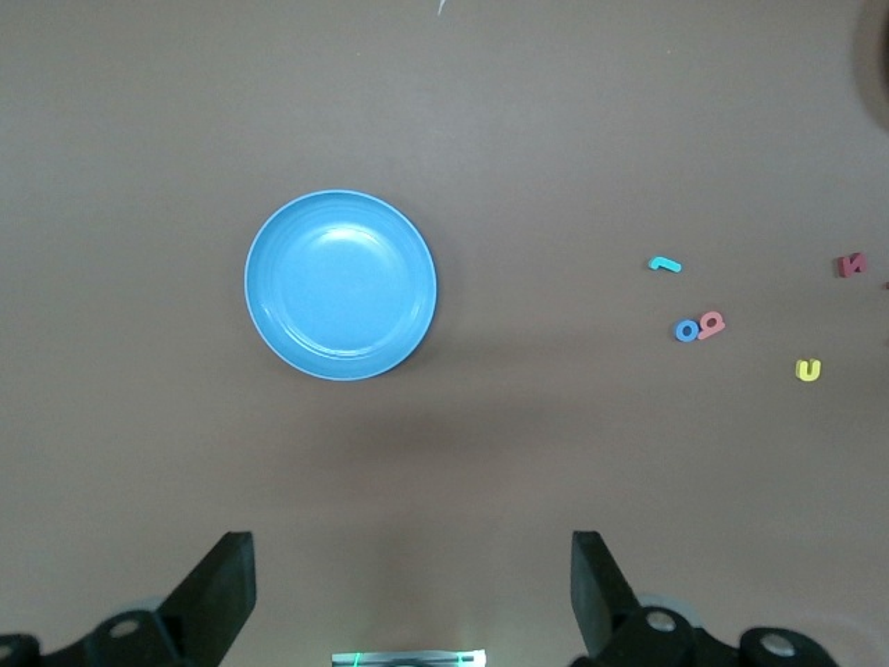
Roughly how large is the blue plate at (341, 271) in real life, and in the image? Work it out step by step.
Physical size ≈ 19.6 cm
Edge pixels: (245, 285), (435, 285)
Size in the image = 435 − 245 = 190 px
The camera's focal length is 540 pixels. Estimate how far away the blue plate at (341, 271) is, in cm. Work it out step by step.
Distance from the camera = focal length × physical size / size in the image = 540 × 19.6 / 190 = 55.7 cm
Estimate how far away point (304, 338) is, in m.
0.58
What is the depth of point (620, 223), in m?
0.57
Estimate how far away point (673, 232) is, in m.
0.57
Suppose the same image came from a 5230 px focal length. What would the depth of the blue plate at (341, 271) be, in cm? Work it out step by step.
Distance from the camera = focal length × physical size / size in the image = 5230 × 19.6 / 190 = 539.5 cm
